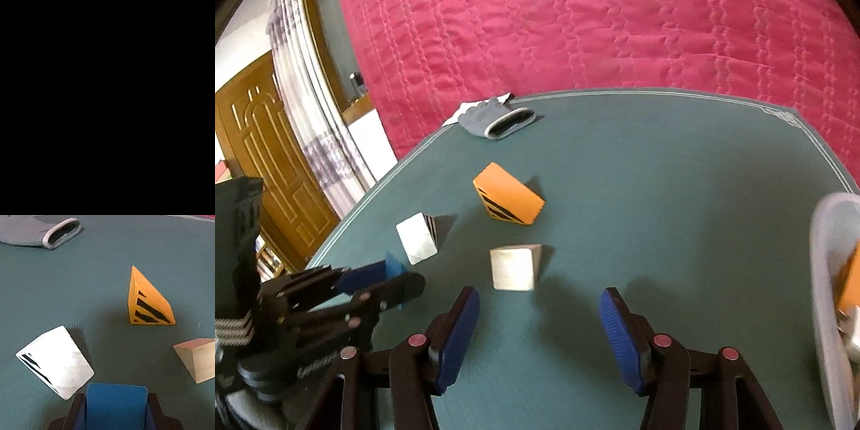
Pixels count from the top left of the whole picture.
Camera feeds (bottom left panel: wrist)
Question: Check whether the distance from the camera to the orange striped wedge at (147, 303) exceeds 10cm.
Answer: yep

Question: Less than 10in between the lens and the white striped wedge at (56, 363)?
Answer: yep

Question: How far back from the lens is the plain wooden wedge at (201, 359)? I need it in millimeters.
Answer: 154mm

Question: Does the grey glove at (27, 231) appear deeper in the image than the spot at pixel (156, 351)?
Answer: yep

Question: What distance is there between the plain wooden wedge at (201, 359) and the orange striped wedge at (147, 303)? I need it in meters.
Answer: 0.06m

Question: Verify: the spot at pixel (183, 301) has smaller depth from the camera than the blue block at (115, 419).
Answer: nope

